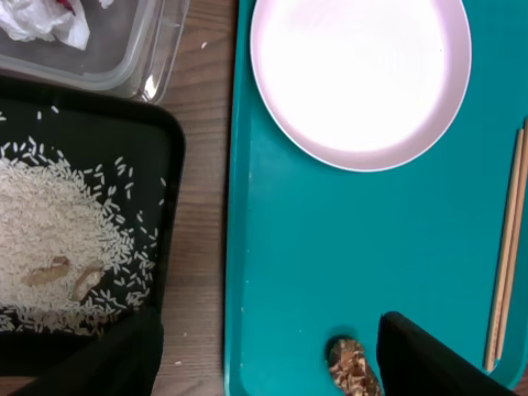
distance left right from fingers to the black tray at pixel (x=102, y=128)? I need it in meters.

Approximately 0.121 meters to the left.

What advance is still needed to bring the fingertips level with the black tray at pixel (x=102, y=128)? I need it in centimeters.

Close to 18.2 centimeters.

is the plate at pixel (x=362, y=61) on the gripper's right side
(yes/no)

Yes

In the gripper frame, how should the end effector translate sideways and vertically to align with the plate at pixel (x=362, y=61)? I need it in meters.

Move the gripper 0.076 meters to the right and 0.045 meters up.

